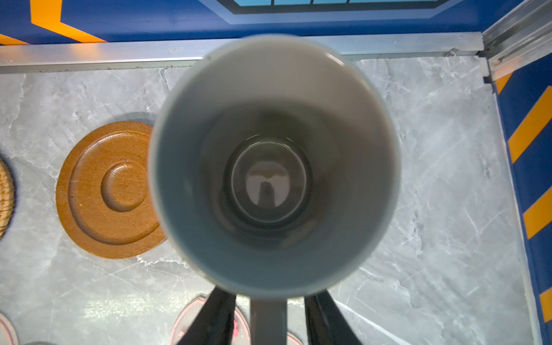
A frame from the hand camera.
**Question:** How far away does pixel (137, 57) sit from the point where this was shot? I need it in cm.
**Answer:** around 20.2 cm

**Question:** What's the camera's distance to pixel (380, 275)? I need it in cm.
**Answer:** around 18.1 cm

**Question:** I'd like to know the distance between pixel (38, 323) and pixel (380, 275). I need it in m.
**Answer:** around 0.291 m

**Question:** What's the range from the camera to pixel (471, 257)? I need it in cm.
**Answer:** around 18.7 cm

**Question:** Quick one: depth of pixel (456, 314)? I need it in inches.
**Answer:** around 7.2 in

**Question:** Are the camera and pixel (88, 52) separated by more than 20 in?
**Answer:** nope

